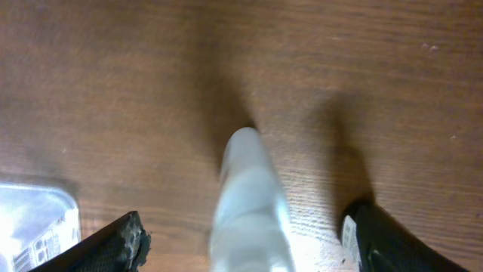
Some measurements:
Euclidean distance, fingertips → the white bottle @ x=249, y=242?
8 millimetres
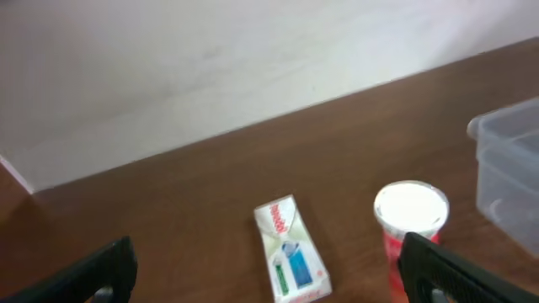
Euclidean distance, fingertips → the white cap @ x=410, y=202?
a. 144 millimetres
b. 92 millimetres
b
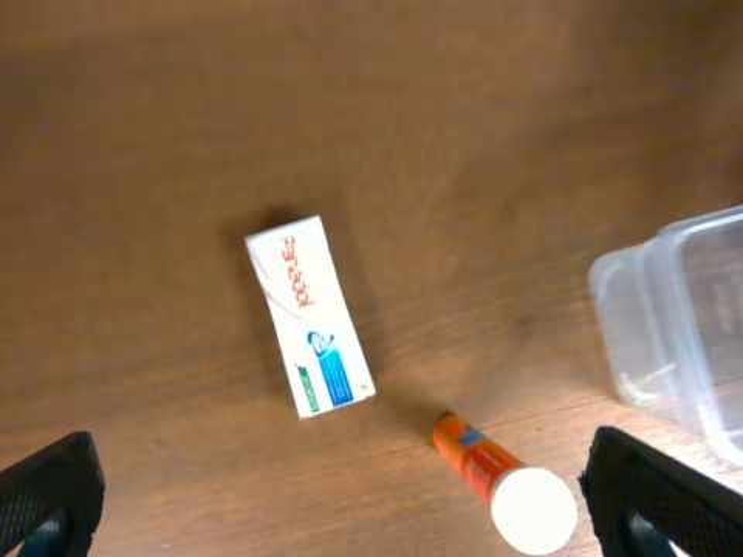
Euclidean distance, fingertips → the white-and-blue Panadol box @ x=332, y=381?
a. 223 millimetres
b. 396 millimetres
a
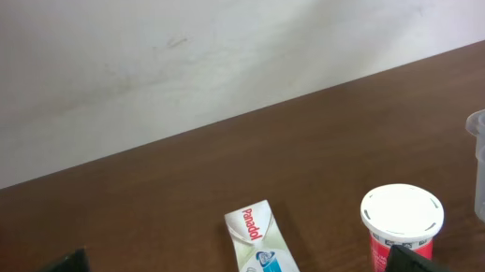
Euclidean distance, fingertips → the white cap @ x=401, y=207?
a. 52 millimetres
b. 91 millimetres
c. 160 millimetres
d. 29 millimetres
b
